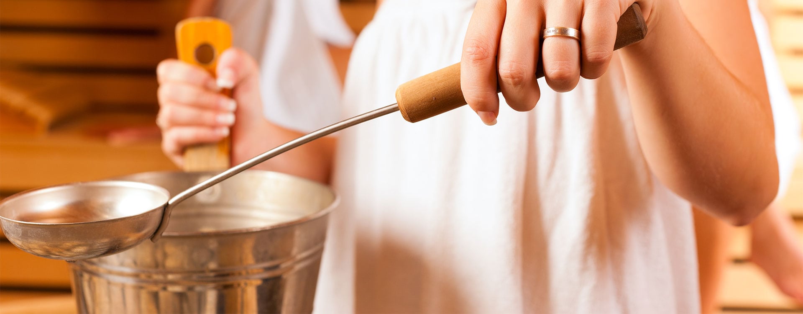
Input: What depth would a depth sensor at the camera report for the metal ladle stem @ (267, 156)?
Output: About 459 mm from the camera.
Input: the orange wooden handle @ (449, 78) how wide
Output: 22 mm, roughly.
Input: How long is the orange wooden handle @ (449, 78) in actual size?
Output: About 139 mm, I think.
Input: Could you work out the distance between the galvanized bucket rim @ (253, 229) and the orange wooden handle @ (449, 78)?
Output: Straight line: 162 mm.
